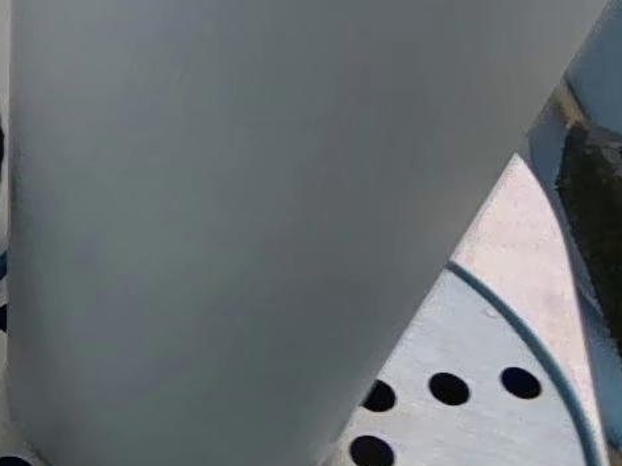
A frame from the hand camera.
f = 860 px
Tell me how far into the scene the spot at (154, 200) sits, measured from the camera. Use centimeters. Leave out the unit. 10.0
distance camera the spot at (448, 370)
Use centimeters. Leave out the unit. 19.7
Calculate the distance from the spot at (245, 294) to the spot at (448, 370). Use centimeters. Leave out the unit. 9.8
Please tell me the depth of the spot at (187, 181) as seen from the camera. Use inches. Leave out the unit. 3.8
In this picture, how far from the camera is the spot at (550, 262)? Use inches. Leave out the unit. 12.5
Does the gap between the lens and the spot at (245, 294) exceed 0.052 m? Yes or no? Yes.
